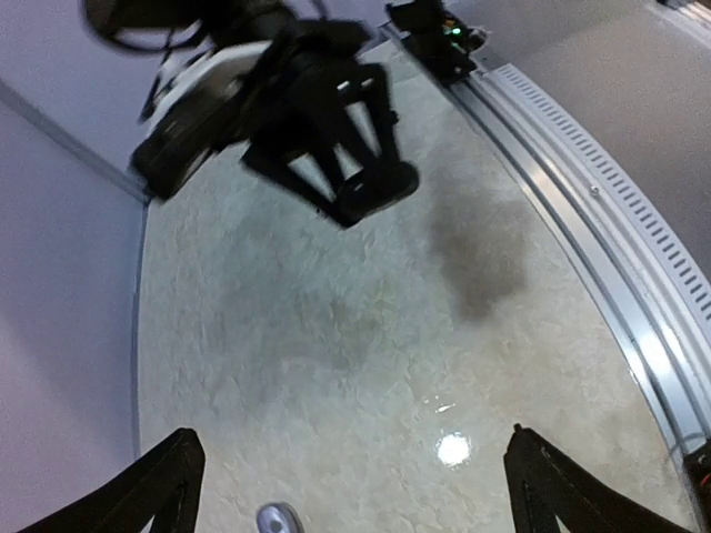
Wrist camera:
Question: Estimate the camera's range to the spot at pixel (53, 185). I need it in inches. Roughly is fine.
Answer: Along the camera's viewing axis, the spot at pixel (53, 185) is 25 in out.

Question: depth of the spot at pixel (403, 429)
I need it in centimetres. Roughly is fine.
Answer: The spot at pixel (403, 429) lies at roughly 37 cm from the camera.

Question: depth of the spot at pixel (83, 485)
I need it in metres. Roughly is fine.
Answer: The z-distance from the camera to the spot at pixel (83, 485) is 0.42 m.

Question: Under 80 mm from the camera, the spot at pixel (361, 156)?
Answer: No.

